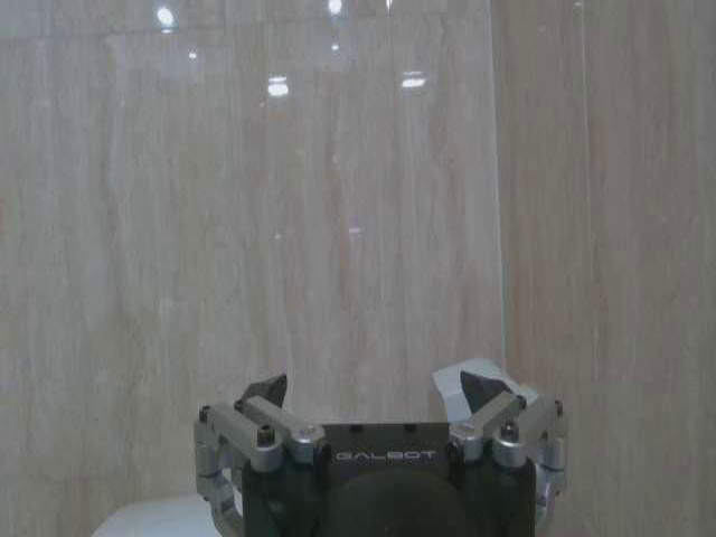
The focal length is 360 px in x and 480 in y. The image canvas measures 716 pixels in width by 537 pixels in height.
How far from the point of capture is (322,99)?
25.07 inches

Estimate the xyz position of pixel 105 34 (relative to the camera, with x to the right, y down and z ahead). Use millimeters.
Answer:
(-443, -317, 627)

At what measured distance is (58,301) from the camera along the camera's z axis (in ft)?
2.11

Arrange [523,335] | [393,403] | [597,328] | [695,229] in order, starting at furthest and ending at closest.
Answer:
[393,403] > [523,335] > [597,328] > [695,229]

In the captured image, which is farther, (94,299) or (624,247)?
(94,299)

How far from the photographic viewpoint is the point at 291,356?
65.5cm

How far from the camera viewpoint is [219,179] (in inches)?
25.18

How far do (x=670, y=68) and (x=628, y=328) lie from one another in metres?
0.18

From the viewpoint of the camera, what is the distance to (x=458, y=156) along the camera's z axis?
645 mm

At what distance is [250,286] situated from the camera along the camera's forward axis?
2.129 ft

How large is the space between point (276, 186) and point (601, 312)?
0.51 metres

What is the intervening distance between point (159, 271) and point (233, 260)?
0.13 meters

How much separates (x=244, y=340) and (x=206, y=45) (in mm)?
396

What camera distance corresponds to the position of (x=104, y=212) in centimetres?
63.8

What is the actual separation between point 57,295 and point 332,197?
20.07 inches

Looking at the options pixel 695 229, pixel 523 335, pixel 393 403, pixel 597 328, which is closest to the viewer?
pixel 695 229

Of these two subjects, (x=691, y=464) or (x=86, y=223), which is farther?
(x=86, y=223)

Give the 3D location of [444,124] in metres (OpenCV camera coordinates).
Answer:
(0.153, -0.202, 0.642)

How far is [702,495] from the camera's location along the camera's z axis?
294mm

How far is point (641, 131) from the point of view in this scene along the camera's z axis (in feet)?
1.10

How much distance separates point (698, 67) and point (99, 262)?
2.698 ft

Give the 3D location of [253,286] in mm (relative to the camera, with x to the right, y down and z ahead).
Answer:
(-190, 15, 649)

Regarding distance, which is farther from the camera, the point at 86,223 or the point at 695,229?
the point at 86,223
